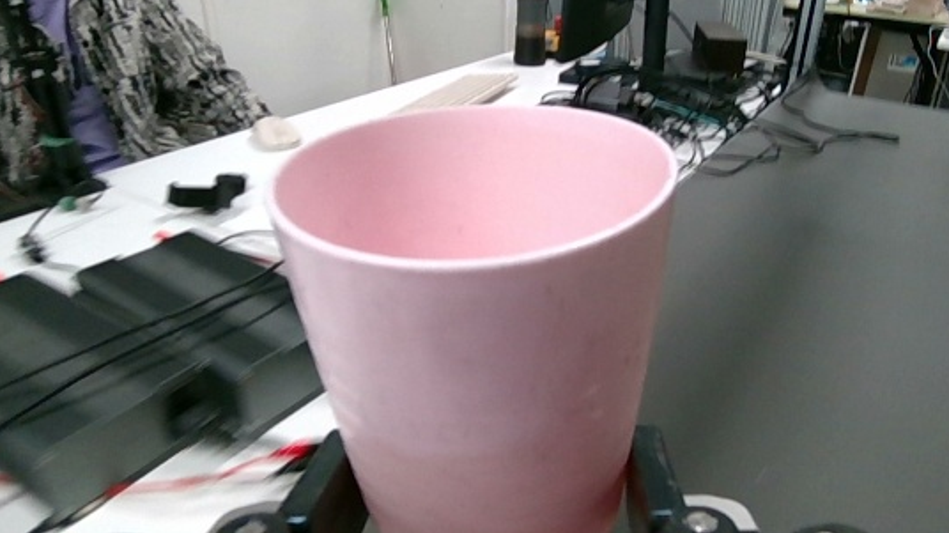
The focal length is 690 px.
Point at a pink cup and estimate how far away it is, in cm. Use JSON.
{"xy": [493, 346], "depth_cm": 9.7}
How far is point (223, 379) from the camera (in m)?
0.487
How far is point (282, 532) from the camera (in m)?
0.113
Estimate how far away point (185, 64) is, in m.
1.394
